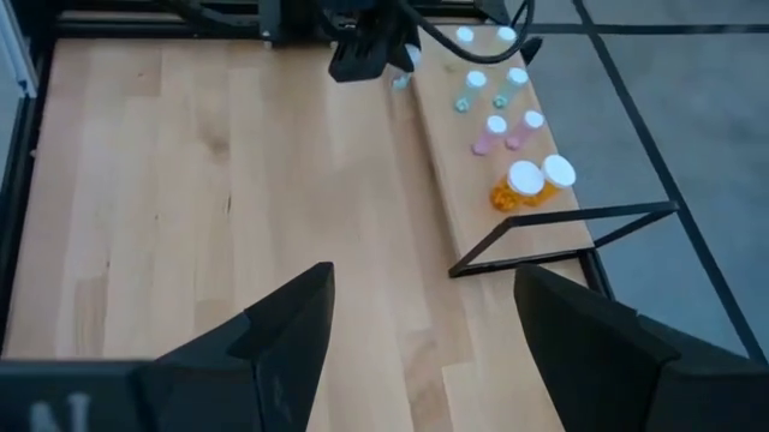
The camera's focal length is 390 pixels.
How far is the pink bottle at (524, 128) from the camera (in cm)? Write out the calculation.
True span ≈ 6.5 cm
Endpoints: (507, 146), (540, 113)
Apparent span = √((540 - 507)² + (146 - 113)²) = 47 px
Distance from the camera = focal length × true span / apparent span = 390 × 6.5 / 47 = 53.9 cm
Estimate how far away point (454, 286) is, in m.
0.52
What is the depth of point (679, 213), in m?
1.67
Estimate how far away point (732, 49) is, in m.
2.19
